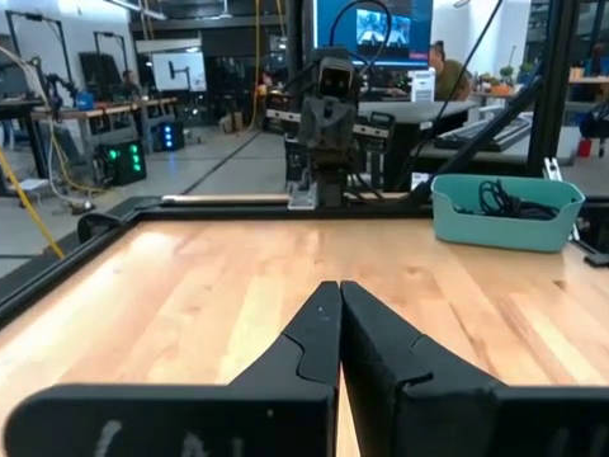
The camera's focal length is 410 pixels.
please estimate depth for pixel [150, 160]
18.5 feet, roughly.

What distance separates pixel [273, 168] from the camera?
The camera is 16.2 feet from pixel [273, 168].

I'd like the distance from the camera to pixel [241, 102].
19.2 feet from the camera.

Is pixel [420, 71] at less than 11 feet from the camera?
yes

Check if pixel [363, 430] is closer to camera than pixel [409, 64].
yes

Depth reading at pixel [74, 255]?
The camera is 1.9 feet from pixel [74, 255].

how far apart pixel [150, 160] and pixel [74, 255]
Straight line: 17.9 feet.

